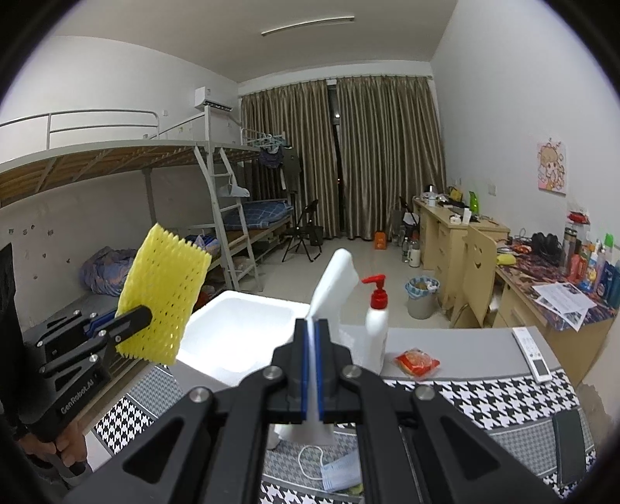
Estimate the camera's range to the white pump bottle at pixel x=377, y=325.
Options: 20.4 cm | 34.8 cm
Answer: 34.8 cm
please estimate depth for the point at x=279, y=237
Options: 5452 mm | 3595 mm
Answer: 3595 mm
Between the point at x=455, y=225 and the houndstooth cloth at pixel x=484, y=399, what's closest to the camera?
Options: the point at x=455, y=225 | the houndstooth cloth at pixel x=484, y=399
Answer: the houndstooth cloth at pixel x=484, y=399
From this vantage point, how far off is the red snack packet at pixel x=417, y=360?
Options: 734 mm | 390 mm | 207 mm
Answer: 390 mm
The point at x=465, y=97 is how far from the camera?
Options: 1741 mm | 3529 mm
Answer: 1741 mm
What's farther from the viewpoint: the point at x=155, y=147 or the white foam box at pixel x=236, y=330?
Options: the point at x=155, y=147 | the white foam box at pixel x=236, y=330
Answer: the point at x=155, y=147
